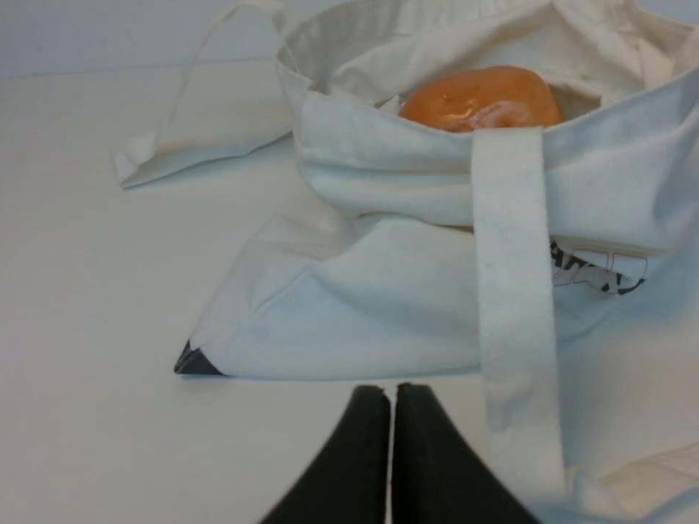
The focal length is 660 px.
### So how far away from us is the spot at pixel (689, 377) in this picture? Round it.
28 centimetres

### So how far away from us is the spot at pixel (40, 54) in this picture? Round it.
56 centimetres

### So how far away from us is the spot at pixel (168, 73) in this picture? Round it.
54 centimetres

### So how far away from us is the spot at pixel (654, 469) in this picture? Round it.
25 centimetres

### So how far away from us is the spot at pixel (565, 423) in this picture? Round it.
27 centimetres

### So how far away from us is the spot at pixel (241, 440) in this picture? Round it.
28 centimetres

